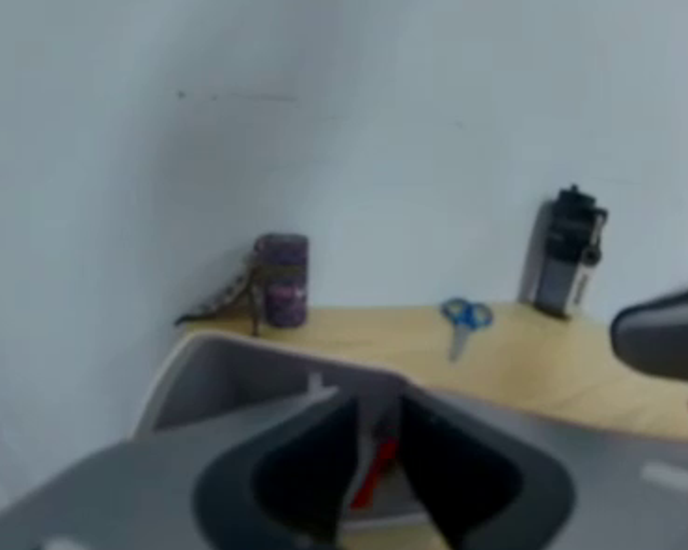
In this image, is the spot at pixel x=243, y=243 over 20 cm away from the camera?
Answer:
yep
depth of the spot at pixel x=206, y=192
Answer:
approximately 28.8 cm
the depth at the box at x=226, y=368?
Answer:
approximately 14.7 cm
